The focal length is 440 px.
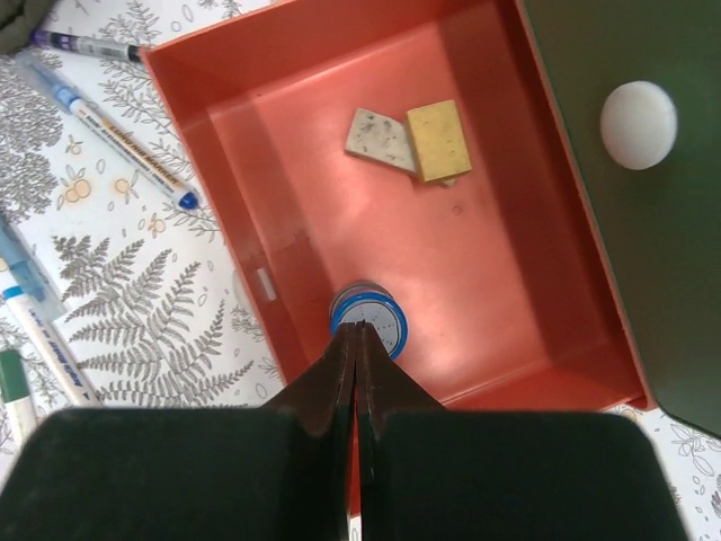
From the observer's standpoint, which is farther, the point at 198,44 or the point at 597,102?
the point at 198,44

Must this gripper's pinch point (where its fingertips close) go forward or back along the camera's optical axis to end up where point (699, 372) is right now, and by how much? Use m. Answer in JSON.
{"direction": "back", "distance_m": 0.025}

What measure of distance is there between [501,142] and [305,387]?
0.572 ft

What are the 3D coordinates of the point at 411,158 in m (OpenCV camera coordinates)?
(0.024, -0.054, 0.205)

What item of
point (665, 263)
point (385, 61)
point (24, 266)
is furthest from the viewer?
point (24, 266)

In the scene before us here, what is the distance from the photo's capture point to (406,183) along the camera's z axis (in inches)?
8.49

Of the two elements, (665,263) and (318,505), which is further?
(665,263)

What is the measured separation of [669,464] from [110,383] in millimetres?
386

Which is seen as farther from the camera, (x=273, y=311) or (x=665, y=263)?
(x=273, y=311)

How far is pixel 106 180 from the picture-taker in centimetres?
27.6

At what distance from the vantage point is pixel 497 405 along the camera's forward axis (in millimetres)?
206

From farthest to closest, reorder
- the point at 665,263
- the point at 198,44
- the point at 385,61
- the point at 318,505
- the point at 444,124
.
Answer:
the point at 385,61 → the point at 444,124 → the point at 198,44 → the point at 665,263 → the point at 318,505

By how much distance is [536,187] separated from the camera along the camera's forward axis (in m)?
0.22

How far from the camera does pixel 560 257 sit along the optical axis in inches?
8.66

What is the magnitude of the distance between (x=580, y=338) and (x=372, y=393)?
17.4 centimetres

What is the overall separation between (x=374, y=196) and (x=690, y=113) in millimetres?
134

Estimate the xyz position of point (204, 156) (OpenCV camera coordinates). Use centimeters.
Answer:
(-6.0, -4.5, 16.8)

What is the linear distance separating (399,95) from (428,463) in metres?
0.21

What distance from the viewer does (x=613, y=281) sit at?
0.486 ft

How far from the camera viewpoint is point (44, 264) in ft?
0.89

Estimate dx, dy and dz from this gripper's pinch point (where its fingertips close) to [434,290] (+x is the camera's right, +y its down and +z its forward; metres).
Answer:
(0.037, -0.012, 0.069)

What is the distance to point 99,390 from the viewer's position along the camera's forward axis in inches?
10.87

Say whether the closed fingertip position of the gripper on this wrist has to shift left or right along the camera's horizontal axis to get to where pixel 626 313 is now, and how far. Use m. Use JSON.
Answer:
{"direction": "right", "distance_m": 0.091}

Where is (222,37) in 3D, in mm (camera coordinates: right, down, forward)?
(-52, -89, 164)

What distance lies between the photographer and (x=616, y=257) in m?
0.14

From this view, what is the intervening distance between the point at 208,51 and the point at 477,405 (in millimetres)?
192

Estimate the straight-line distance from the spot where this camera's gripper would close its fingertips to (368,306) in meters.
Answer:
0.03
